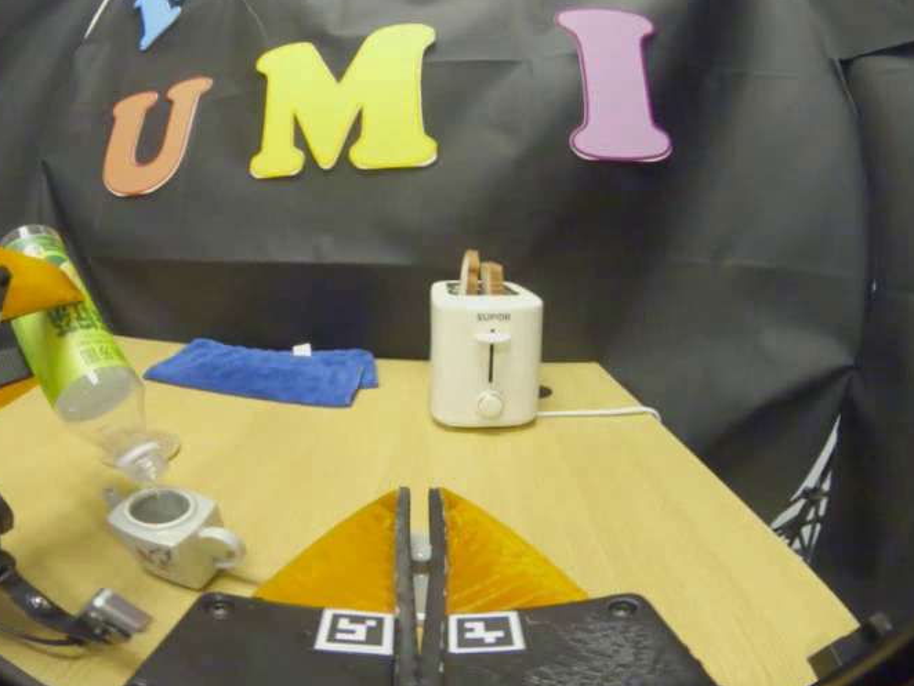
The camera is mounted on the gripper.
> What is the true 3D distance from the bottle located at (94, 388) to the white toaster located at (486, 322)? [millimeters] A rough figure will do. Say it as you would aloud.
three hundred seventy-seven millimetres
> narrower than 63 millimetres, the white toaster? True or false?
false
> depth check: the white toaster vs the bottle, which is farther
the white toaster
